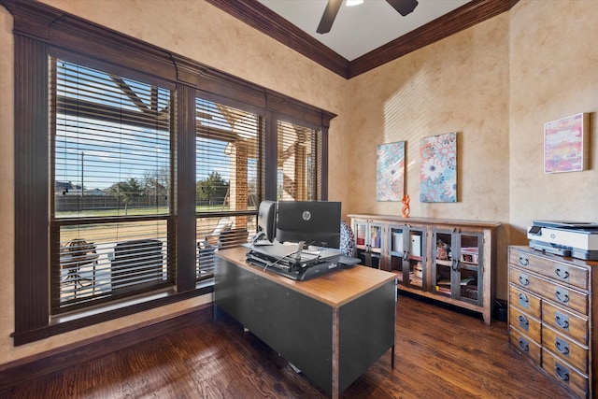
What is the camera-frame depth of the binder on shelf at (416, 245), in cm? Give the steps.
Opposite edges: (415, 234), (415, 256)
True size parallel to the image plane: about 26.2 cm
Size in pixels = 256 - 234 = 22 px
Focal length: about 240 px
Distance from the camera = focal length * true size / size in pixels = 240 * 26.2 / 22 = 285.8 cm
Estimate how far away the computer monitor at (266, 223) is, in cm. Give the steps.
Opposite edges: (269, 200), (264, 239)
True size parallel to the image plane: about 33.9 cm
Size in pixels = sqrt((269 - 264)^2 + (239 - 200)^2) = 39 px
Distance from the camera = focal length * true size / size in pixels = 240 * 33.9 / 39 = 208.6 cm
